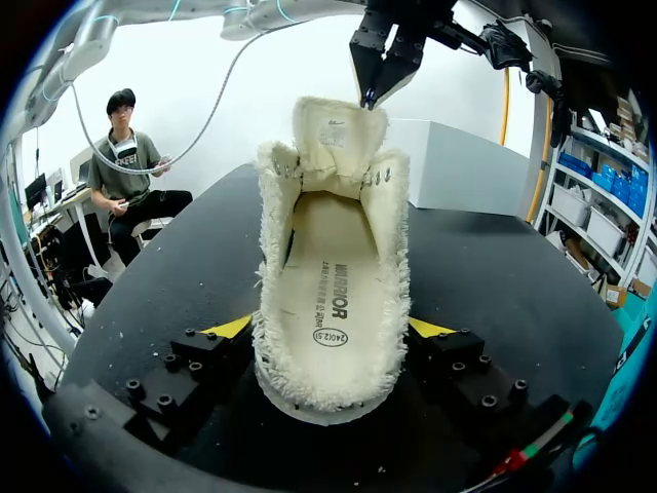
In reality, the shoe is 6.5 centimetres wide.
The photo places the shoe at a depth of 11.0 centimetres.
